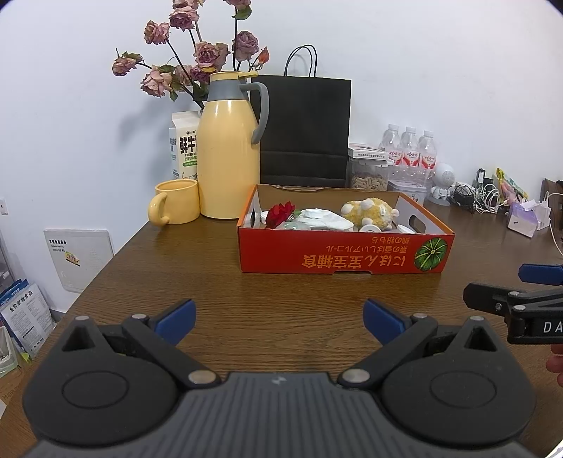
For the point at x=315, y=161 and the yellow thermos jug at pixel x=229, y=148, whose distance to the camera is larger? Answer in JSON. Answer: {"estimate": "point at x=315, y=161"}
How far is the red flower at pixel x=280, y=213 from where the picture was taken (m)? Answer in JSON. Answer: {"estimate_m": 0.392}
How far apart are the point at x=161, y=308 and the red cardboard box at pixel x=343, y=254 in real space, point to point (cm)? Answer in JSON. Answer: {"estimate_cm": 25.1}
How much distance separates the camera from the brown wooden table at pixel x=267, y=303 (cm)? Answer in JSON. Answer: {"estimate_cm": 31.5}
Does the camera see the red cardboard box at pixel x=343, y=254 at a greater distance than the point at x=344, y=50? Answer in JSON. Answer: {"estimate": false}
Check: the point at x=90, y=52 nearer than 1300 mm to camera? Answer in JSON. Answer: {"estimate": true}
